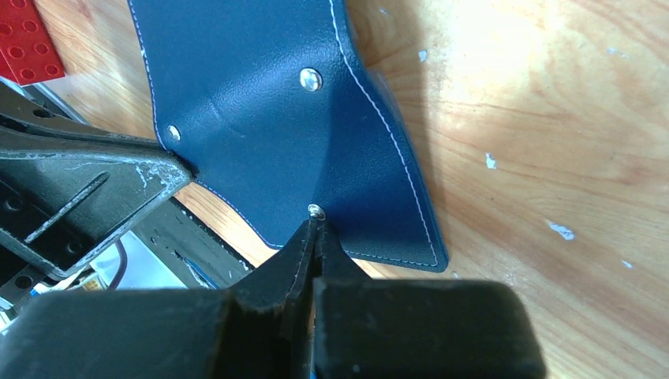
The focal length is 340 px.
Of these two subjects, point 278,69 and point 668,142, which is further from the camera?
point 278,69

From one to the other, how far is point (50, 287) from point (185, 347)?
0.184 metres

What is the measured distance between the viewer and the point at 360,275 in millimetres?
87

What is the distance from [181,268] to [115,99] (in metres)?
0.162

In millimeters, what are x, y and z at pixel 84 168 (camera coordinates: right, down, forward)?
(-107, -8, 145)

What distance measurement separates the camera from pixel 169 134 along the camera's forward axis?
16.2cm

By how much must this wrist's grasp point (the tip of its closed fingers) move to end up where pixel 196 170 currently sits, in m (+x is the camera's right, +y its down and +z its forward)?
(-0.060, -0.026, 0.016)

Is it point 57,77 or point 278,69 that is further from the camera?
point 57,77

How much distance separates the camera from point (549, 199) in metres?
0.089

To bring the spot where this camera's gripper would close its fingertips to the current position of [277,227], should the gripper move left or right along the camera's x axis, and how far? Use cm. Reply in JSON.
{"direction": "left", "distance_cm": 2.1}

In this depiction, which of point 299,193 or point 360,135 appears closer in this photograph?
point 360,135

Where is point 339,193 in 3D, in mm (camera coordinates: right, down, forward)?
(3, 2, 130)

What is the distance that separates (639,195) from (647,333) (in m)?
0.041

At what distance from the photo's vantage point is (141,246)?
0.381 meters

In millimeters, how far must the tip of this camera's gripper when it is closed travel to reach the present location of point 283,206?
19

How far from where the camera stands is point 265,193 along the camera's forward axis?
15.7 cm

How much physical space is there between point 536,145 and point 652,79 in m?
0.024

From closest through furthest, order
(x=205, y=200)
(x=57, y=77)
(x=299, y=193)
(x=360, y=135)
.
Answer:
(x=360, y=135)
(x=299, y=193)
(x=205, y=200)
(x=57, y=77)

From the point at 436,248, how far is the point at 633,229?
0.053 m

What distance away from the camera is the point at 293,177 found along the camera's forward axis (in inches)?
5.52

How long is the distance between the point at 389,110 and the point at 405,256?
0.190 feet

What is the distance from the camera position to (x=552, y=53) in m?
0.074

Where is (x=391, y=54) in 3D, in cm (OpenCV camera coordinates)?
(1.8, -3.9, 9.8)

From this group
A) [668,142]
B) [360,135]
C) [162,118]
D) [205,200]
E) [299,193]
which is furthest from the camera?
[205,200]

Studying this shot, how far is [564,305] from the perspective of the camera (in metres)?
0.100

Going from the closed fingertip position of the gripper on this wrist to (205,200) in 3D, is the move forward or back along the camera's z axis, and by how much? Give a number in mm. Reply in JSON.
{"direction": "forward", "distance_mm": 78}
